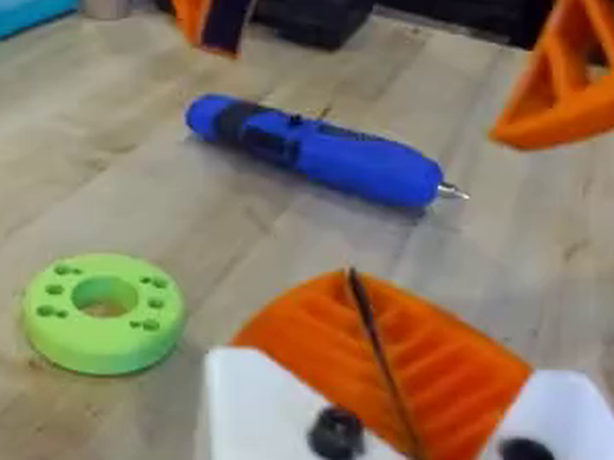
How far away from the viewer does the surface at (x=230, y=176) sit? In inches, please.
23.6 inches
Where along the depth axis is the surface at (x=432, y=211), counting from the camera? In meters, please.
0.600 meters
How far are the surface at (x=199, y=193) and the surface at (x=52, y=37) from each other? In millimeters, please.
369 millimeters
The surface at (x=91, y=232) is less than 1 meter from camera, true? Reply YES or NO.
YES
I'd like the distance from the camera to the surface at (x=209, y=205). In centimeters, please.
55.7 centimeters
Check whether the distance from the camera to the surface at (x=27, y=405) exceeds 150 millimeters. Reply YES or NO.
YES
